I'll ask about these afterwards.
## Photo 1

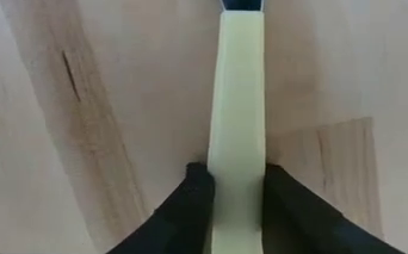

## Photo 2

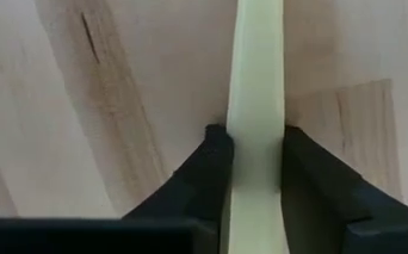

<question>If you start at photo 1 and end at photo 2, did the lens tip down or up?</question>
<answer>Down.</answer>
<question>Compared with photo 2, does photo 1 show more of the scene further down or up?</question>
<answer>Up.</answer>
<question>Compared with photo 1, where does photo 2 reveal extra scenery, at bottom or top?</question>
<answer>Bottom.</answer>
